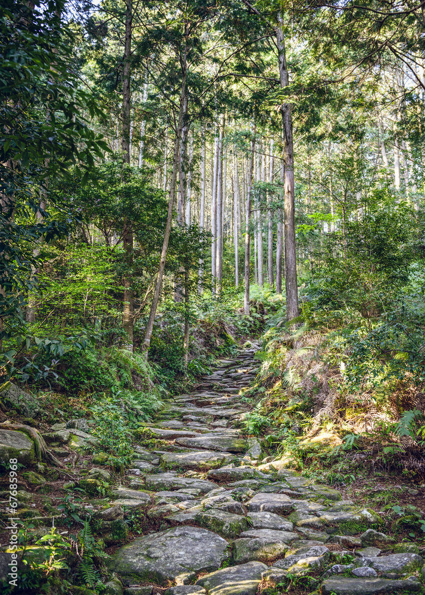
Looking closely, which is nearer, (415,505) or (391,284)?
(415,505)

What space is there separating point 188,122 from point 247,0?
3442mm

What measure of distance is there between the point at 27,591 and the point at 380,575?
92.4 inches

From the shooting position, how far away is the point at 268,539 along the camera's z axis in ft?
10.4

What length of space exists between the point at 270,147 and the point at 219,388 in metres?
19.2

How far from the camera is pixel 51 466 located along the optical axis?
3961 mm

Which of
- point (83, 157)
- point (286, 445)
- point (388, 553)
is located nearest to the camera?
point (83, 157)

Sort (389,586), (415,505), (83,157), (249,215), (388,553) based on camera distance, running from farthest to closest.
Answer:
(249,215)
(415,505)
(388,553)
(389,586)
(83,157)

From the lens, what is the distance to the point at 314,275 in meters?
10.5

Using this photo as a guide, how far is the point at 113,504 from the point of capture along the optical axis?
3482 millimetres

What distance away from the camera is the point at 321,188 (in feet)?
47.4

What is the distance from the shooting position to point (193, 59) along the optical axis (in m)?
10.7

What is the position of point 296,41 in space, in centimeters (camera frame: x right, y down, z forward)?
(196, -595, 820)

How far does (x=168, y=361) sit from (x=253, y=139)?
469 inches

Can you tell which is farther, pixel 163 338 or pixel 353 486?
pixel 163 338

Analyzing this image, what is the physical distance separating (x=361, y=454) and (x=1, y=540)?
4053mm

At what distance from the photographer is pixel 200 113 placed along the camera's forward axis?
35.7ft

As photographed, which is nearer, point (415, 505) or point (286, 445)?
point (415, 505)

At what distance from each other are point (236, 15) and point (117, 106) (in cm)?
434

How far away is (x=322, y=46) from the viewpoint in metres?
7.84

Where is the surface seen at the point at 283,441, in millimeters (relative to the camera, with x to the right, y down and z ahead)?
(1147, 2338, 5738)

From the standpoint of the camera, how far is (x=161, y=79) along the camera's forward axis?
11.3m

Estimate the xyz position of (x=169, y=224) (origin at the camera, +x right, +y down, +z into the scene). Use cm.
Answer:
(-109, -184, 888)
